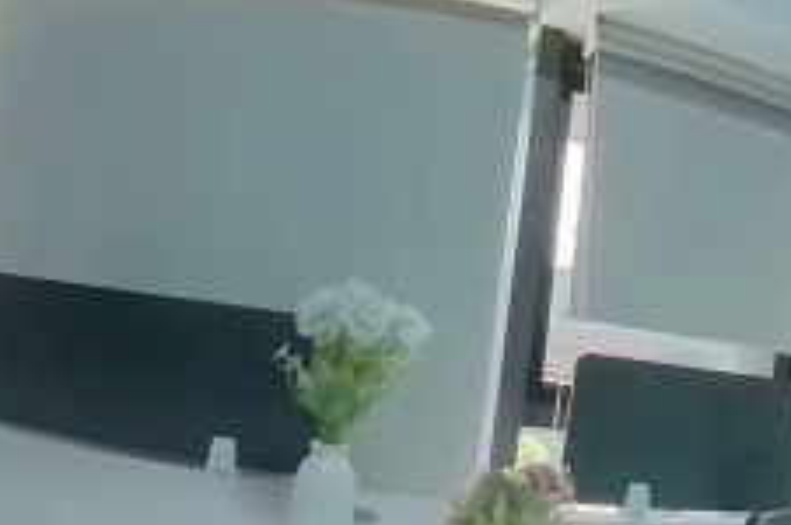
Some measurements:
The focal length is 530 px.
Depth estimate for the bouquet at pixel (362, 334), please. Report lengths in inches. Roughly 19.5 in.
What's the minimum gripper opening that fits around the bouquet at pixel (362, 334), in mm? I'd say 109 mm.
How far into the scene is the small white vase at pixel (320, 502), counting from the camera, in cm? Looks like 46.7 cm.
